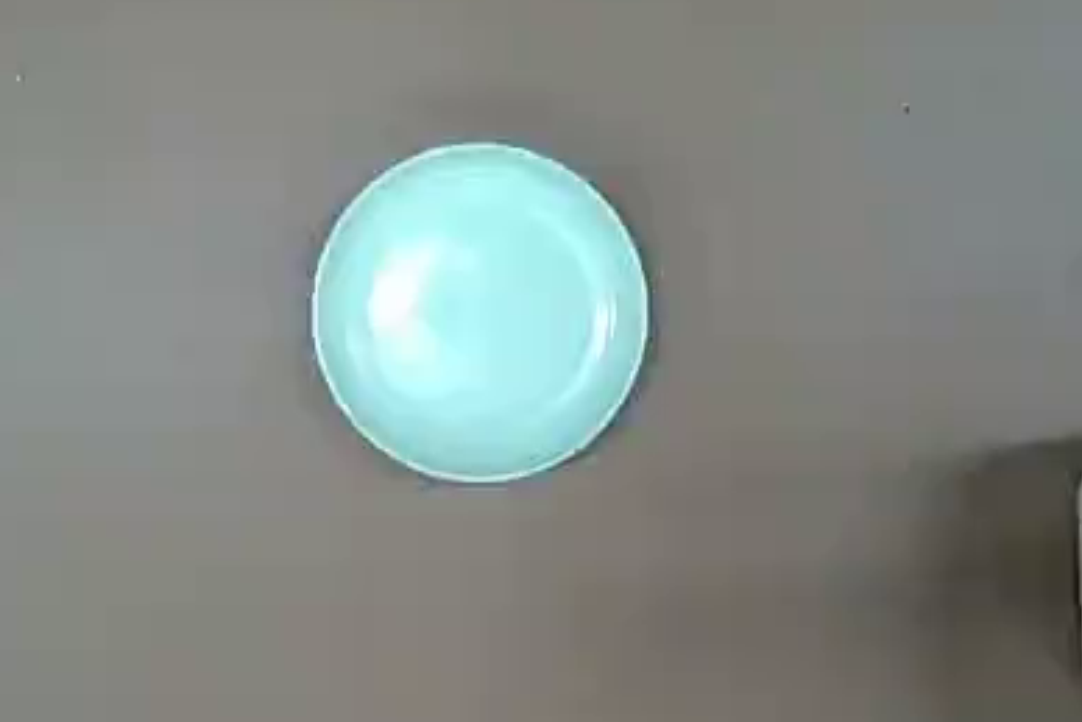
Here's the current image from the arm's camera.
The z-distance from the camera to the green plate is 65.3 cm.
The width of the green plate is 20.0 cm.
